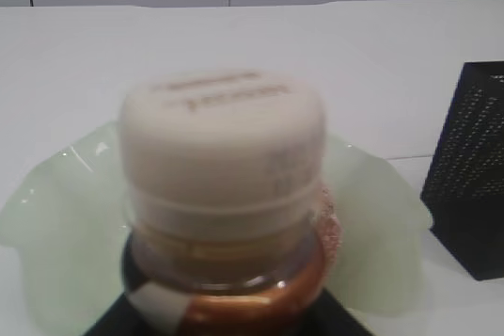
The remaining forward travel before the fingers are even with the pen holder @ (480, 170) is 15.1 centimetres.
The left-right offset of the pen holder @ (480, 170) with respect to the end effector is 14.7 centimetres right.
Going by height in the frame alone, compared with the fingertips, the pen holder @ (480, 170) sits higher.
